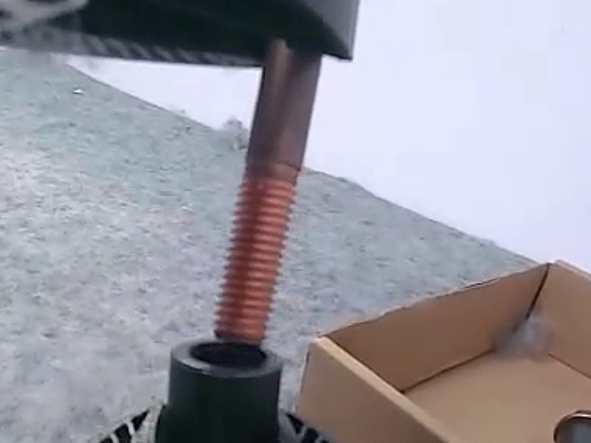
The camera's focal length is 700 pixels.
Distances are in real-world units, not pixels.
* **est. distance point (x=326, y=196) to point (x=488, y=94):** 12.0 cm
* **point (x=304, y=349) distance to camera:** 28.9 cm
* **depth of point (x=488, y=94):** 45.6 cm
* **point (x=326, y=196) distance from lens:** 48.6 cm
